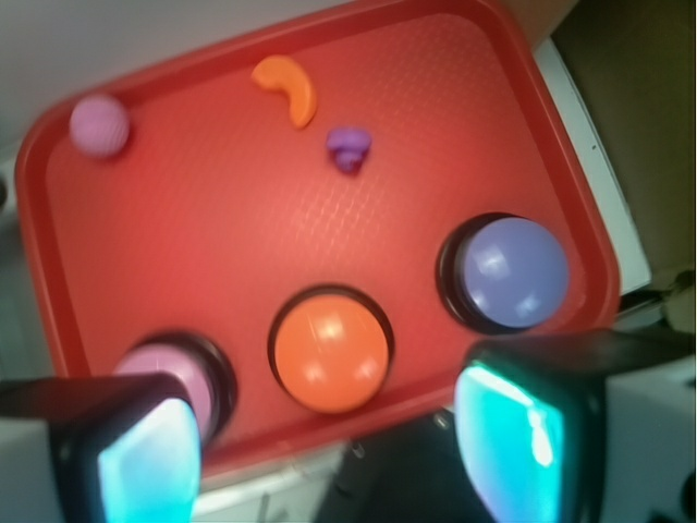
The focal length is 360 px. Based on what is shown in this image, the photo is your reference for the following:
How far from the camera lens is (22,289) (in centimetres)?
27.4

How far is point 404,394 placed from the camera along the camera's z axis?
0.801 ft

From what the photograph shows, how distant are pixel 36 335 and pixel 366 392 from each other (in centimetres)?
26.3

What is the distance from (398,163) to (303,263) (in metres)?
0.10

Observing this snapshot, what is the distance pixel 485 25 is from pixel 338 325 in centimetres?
26.4

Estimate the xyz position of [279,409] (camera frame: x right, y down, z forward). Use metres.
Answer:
(-0.036, 0.100, 0.251)

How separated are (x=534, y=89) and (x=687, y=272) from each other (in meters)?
0.18

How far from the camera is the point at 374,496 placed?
22.6 cm

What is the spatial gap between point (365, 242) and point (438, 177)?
74 mm

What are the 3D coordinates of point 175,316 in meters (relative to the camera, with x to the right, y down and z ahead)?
(-0.112, 0.036, 0.257)

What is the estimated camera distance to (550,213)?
0.866 feet

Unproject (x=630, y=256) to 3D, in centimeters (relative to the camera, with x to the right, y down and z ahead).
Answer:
(23.8, -0.8, 26.9)

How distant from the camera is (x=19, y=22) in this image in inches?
7.83

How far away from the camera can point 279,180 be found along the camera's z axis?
10.46 inches

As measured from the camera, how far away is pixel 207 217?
0.864 ft

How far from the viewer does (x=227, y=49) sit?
10.28 inches

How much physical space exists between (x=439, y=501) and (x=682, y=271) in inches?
9.45

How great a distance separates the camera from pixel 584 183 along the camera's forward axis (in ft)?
0.83
